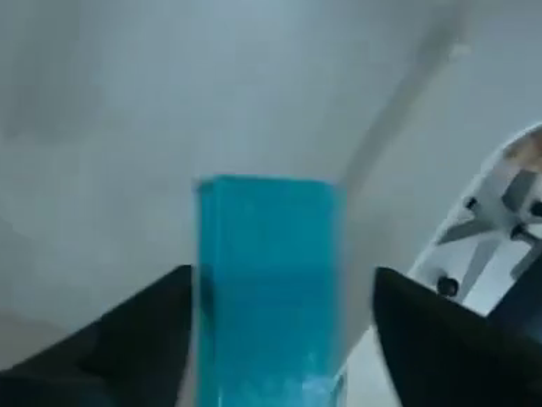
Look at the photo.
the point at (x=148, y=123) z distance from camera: 15.7 cm.
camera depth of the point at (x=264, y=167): 18.0 cm.
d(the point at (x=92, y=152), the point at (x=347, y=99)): 9.8 cm.
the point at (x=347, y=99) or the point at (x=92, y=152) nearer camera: The point at (x=92, y=152).
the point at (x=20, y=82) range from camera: 13.7 cm.
